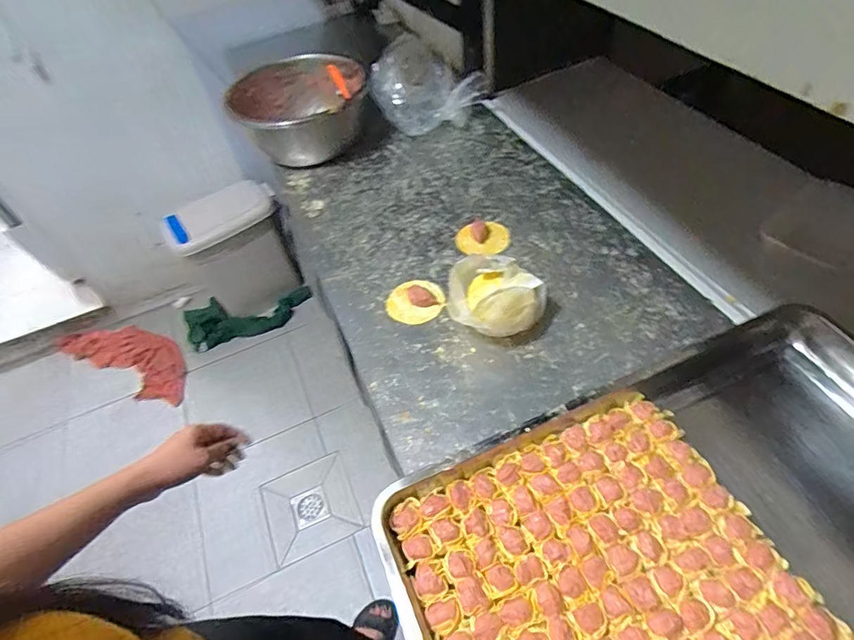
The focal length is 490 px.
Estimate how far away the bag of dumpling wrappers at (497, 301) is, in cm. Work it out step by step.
Endpoints: (448, 295), (547, 295)
Physical size ≈ 13.6 cm
Size in pixels = 547 − 448 = 99 px
Distance from the camera = focal length × physical size / size in pixels = 490 × 13.6 / 99 = 67.3 cm
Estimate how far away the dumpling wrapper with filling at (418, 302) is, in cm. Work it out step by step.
Endpoints: (384, 302), (446, 302)
Physical size ≈ 9.4 cm
Size in pixels = 446 − 384 = 62 px
Distance from the camera = focal length × physical size / size in pixels = 490 × 9.4 / 62 = 74.3 cm
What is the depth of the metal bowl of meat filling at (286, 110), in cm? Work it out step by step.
Endpoints: (223, 106), (364, 106)
Physical size ≈ 29.8 cm
Size in pixels = 364 − 223 = 141 px
Distance from the camera = focal length × physical size / size in pixels = 490 × 29.8 / 141 = 103.6 cm
